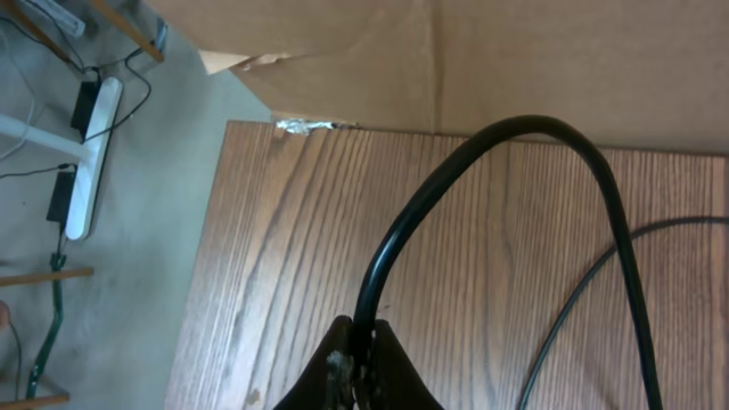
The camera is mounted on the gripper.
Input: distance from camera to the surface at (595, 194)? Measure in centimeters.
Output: About 27.3 centimeters.
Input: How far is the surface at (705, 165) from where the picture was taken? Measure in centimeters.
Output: About 25.9 centimeters.
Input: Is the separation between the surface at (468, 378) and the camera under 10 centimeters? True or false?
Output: False.
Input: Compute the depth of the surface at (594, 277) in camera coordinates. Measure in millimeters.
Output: About 262 millimeters.
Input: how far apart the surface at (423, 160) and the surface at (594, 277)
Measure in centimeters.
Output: About 15.2 centimeters.
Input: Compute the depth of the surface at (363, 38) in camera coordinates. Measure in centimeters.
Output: About 21.1 centimeters.
